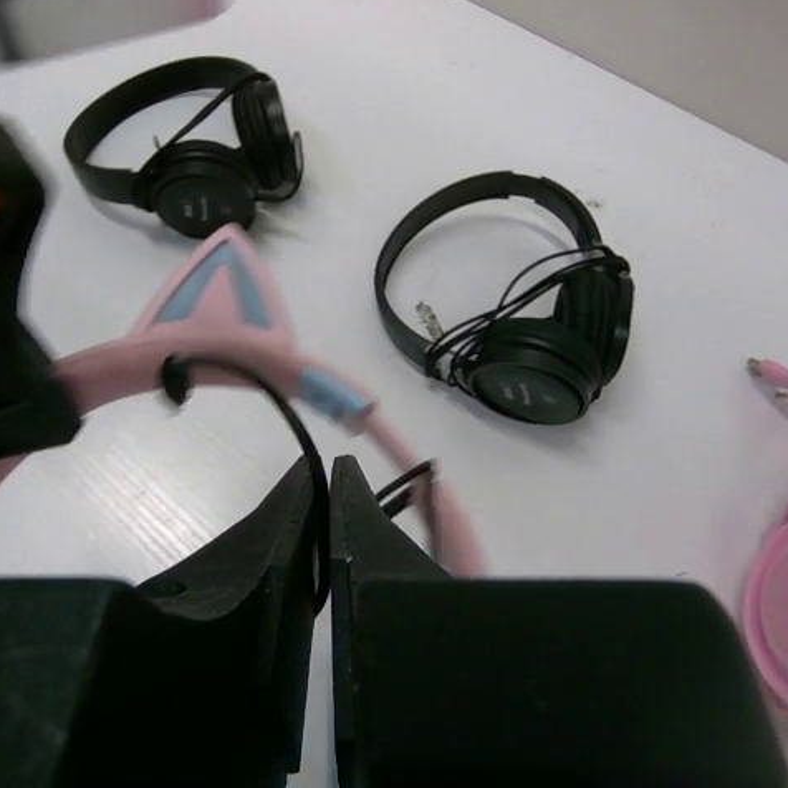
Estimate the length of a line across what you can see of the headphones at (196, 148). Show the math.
Real span ≈ 13.7 cm
Edge pixels: (94, 196), (282, 109)
Span in the image = √((282 − 94)² + (196 − 109)²) = 207 px
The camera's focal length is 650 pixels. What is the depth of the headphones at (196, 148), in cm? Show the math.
Depth = focal length × real span ÷ span in the image = 650 × 13.7 ÷ 207 = 43.0 cm
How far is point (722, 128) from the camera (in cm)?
52.1
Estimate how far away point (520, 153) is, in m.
0.498
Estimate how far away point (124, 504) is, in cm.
35.5
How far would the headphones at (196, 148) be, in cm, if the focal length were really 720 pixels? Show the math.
Depth = focal length × real span ÷ span in the image = 720 × 13.7 ÷ 207 = 47.7 cm
